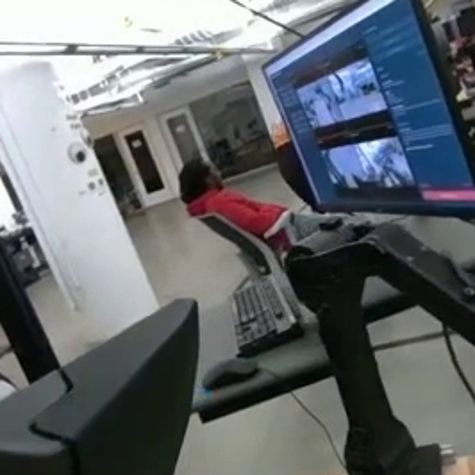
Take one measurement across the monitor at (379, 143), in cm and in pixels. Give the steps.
Actual size ≈ 41.9 cm
Edge pixels: (335, 16), (404, 214)
Apparent size = √((404 − 335)² + (214 − 16)²) = 210 px
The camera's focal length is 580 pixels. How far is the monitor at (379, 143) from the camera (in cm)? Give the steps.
Depth = focal length × actual size ÷ apparent size = 580 × 41.9 ÷ 210 = 115.7 cm
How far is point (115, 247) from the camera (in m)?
4.612
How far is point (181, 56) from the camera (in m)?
5.332
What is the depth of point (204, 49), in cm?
530.1
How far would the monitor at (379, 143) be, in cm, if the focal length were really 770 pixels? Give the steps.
Depth = focal length × actual size ÷ apparent size = 770 × 41.9 ÷ 210 = 153.6 cm
